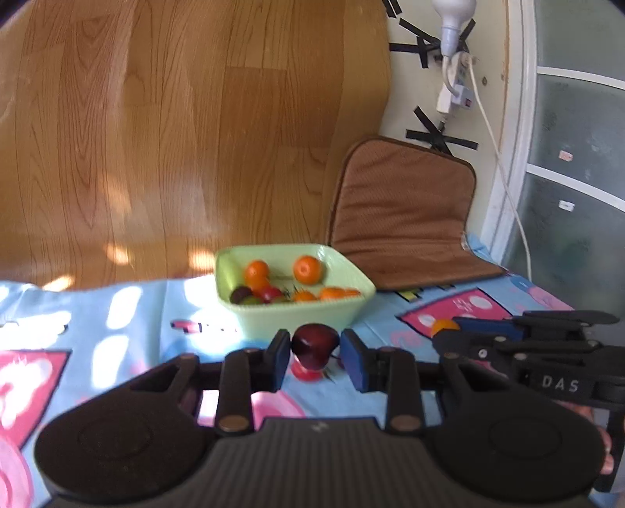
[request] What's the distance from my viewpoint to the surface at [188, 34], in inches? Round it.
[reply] 11 inches.
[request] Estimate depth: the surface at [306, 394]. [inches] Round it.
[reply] Maybe 9 inches.
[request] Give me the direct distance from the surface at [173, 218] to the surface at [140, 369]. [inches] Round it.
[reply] Just about 10 inches.
